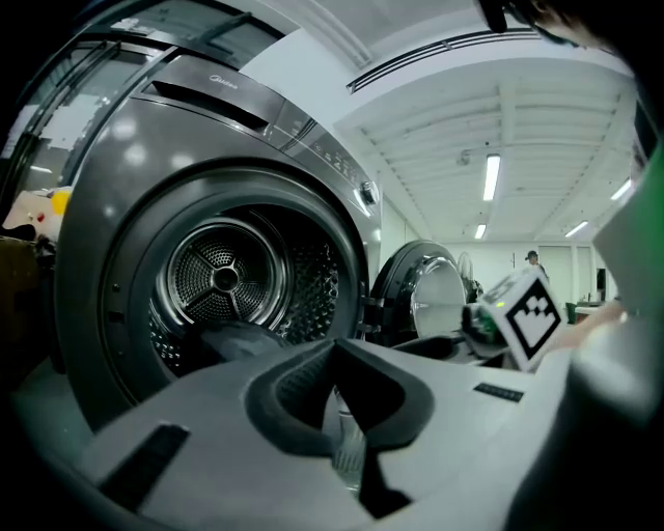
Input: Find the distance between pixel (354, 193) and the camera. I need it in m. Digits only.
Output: 0.329
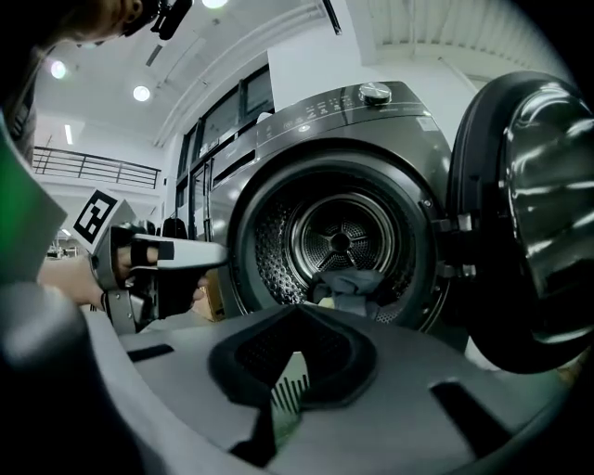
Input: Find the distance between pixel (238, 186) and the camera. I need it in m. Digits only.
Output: 0.317
